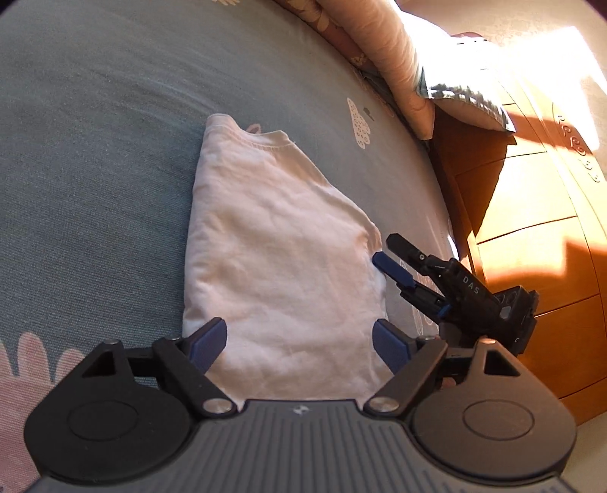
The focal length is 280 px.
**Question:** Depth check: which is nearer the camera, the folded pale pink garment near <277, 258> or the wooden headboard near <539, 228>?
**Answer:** The folded pale pink garment is nearer the lens.

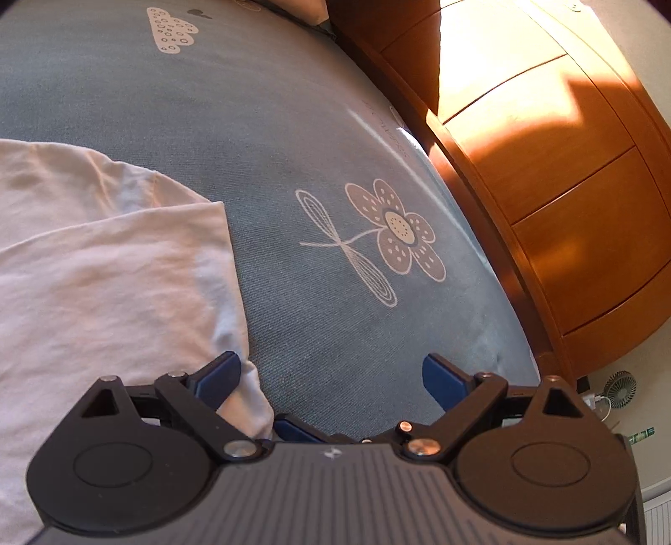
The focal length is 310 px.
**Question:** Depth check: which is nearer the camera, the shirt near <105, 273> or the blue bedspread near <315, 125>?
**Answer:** The shirt is nearer the lens.

